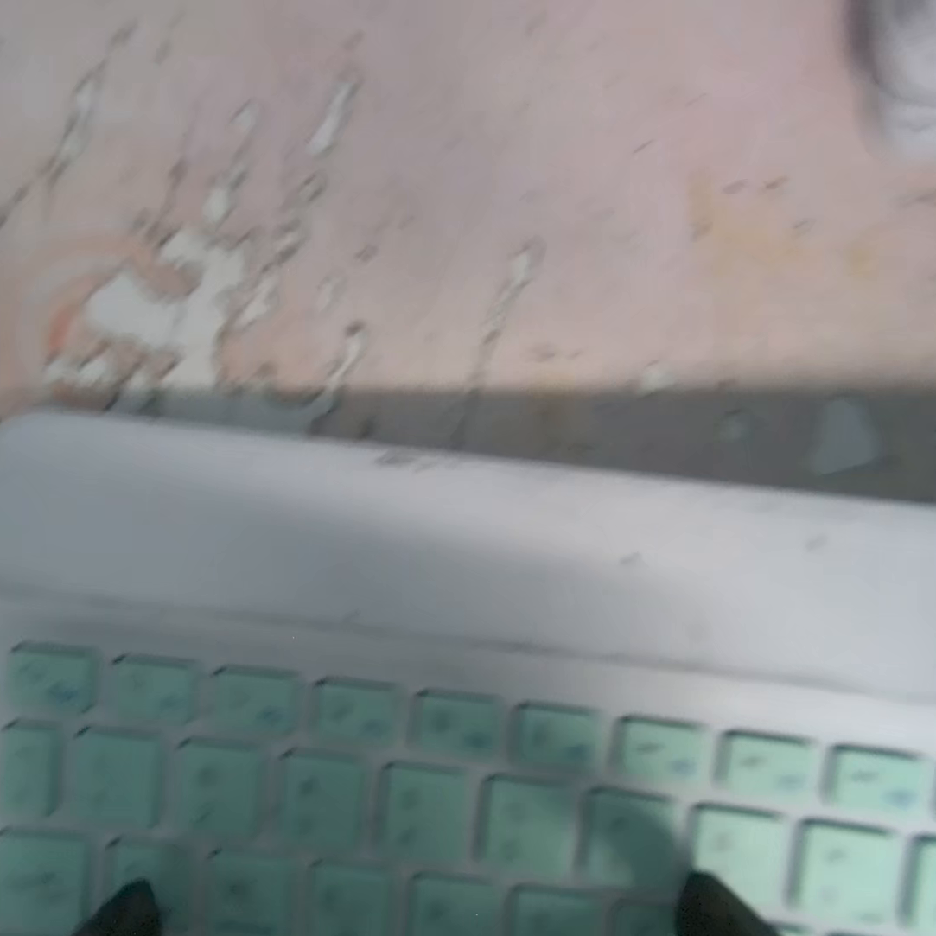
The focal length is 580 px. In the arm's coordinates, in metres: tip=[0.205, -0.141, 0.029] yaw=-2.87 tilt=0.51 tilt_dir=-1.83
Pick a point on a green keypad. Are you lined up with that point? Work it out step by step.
Green keypad: at (47, 675)
Spot straight below the gripper: (425, 868)
Offset right in the picture ≈ -0.057 m
Offset up in the picture ≈ 0.031 m
Picture right, in the arm's axes = (cos(yaw), sin(yaw)) = (cos(-2.87), sin(-2.87)) = (-0.963, -0.268)
Picture up, in the arm's axes = (-sin(yaw), cos(yaw)) = (0.268, -0.963)
Move = offset right * picture right + offset up * picture up = -0.057 * (-0.963, -0.268) + 0.031 * (0.268, -0.963) = (0.063, -0.015) m
Goal = tip + move = (0.205, -0.141) + (0.063, -0.015) = (0.268, -0.156) m
Length of the move = sqrt(0.063^2 + (-0.015)^2) = 0.065 m
Lined up (within 0.02 m)? 0.065 >= 0.02, so no
